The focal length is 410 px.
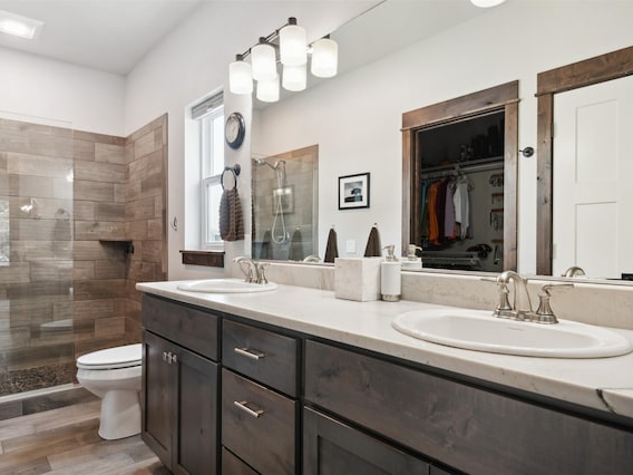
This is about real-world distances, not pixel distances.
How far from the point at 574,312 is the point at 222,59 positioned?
2.29 meters

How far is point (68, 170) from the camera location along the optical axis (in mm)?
3240

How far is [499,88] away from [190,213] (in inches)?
85.5

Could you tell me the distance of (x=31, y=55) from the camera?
10.8 feet

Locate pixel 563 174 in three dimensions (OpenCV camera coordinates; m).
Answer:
(0.69, -0.18, 1.15)

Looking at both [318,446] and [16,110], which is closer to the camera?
[318,446]

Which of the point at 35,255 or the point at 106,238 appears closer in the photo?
the point at 35,255

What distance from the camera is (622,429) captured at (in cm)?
58

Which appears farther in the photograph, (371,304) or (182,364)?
(182,364)

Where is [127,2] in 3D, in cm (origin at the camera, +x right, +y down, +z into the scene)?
(-122, -151, 263)

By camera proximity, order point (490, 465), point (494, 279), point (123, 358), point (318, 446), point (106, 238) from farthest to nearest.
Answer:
point (106, 238) → point (123, 358) → point (494, 279) → point (318, 446) → point (490, 465)

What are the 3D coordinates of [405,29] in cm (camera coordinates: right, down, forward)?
(33, -79, 155)

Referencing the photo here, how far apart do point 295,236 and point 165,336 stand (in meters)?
0.75

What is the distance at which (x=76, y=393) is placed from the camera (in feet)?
9.58

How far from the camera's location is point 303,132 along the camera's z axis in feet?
6.57

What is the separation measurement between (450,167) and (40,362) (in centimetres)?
330

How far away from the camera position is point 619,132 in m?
1.05

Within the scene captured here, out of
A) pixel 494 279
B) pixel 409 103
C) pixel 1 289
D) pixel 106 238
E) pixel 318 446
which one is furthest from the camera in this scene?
pixel 106 238

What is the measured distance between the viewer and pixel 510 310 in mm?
1092

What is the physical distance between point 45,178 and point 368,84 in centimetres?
273

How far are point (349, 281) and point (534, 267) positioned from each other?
1.95ft

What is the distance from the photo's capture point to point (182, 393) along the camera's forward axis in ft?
5.41

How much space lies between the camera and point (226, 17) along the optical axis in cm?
245
